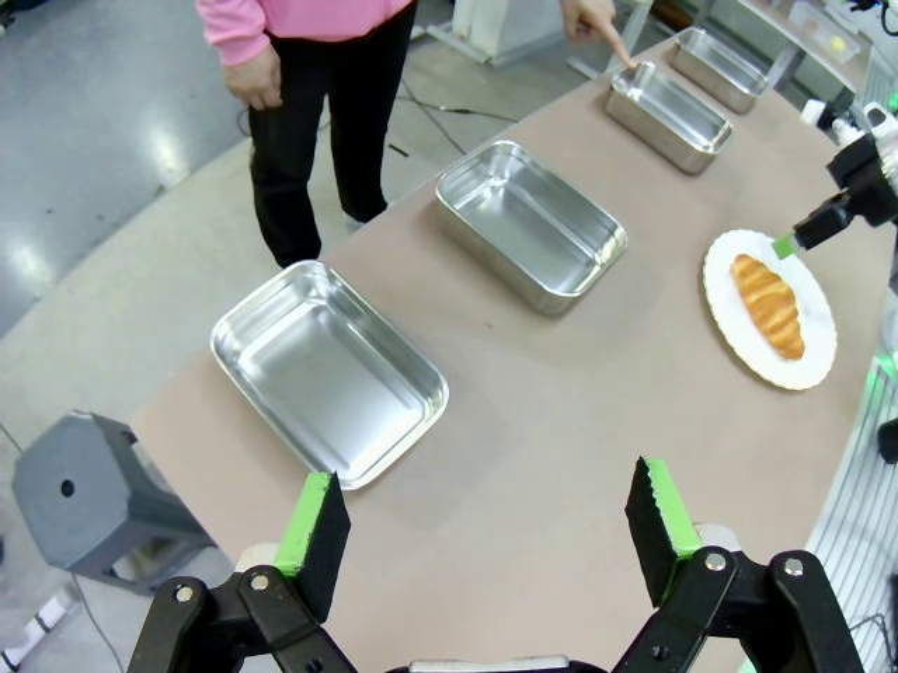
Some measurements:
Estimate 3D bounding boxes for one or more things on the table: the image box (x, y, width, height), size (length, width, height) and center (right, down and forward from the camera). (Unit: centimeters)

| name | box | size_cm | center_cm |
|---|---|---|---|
| rectangular metal tray | [212, 261, 236, 228] | [18.4, 12.7, 5.1] | [-10.3, 3.3, 42.3] |
| rectangular metal tray | [436, 140, 191, 174] | [18.5, 13.7, 5.3] | [7.7, -11.4, 51.7] |

